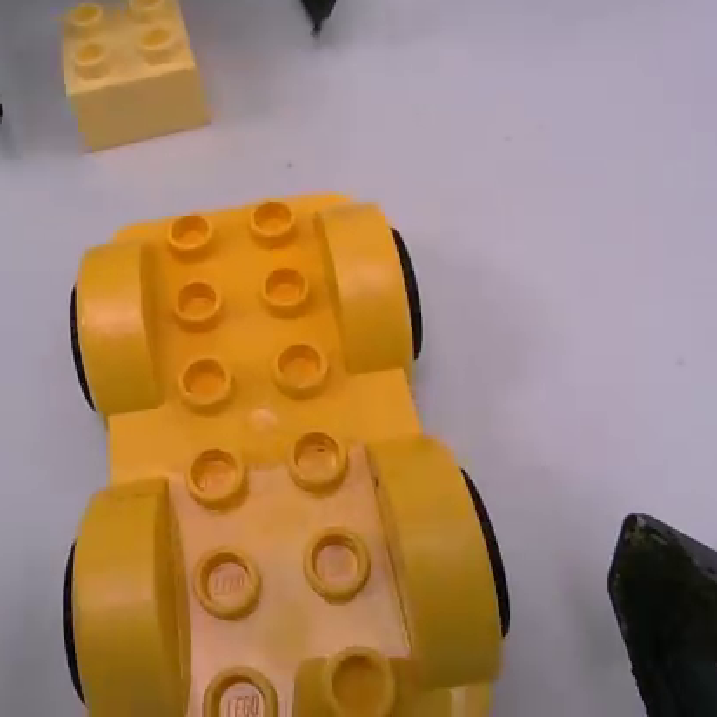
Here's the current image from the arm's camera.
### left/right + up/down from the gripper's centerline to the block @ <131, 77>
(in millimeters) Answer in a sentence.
Shift it 36 millimetres left and 51 millimetres up.

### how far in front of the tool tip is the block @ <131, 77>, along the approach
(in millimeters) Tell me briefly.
The block @ <131, 77>: 102 millimetres.

